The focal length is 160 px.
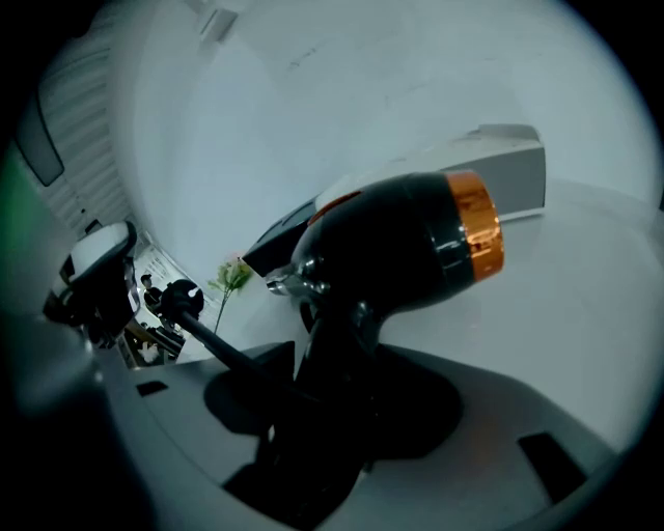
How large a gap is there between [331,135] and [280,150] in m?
0.125

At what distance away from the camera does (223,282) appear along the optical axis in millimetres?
406

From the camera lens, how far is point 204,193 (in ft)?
1.570

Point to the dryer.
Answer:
[405,243]

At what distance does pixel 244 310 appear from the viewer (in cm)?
30.8

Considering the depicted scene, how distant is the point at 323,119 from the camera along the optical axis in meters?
0.224

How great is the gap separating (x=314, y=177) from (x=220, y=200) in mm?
412

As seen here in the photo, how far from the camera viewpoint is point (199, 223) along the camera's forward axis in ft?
2.128

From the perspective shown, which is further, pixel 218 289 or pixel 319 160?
pixel 218 289

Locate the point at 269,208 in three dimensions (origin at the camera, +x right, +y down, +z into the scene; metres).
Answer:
(-0.190, -0.166, 0.432)

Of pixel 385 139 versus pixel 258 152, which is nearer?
pixel 385 139

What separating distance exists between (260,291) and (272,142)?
1.098 feet

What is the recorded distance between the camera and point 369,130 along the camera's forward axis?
0.708 ft

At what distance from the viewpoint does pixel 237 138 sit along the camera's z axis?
0.291 meters

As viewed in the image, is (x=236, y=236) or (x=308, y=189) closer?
(x=308, y=189)

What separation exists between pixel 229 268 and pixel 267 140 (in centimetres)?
35.6

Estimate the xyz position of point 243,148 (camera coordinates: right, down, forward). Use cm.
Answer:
(-22.8, -29.4, 31.0)

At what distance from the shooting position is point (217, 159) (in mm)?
351
